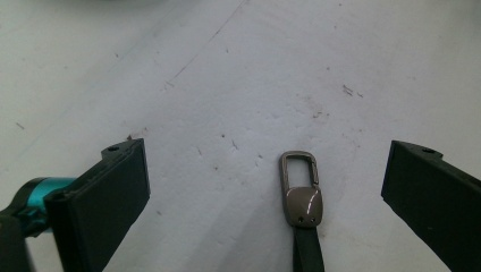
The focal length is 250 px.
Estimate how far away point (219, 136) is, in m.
0.15
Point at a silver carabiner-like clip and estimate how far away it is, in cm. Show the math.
Pixel: (301, 197)
Edge pixels: (298, 151), (304, 227)
Apparent span = sqrt((304 - 298)^2 + (227 - 151)^2) = 76 px
True span ≈ 4.2 cm
Depth = focal length * true span / apparent span = 250 * 4.2 / 76 = 13.8 cm
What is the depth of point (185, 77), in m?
0.16
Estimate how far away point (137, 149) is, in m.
0.09
